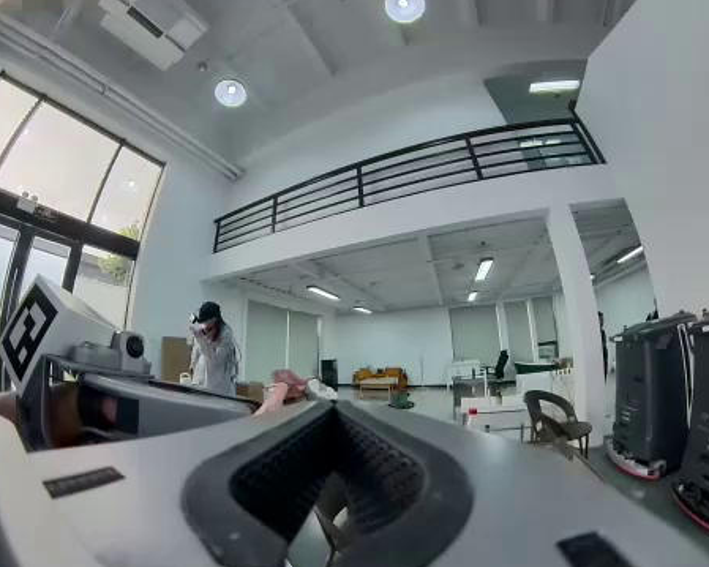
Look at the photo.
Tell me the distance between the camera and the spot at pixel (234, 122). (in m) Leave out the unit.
4.14

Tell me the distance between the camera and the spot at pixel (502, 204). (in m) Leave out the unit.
2.17

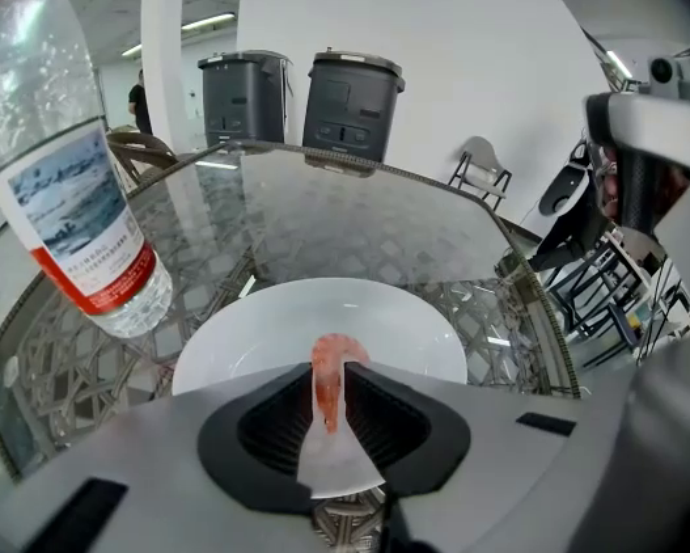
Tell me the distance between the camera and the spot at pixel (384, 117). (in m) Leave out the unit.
0.97

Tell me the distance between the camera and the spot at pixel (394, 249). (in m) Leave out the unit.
0.22

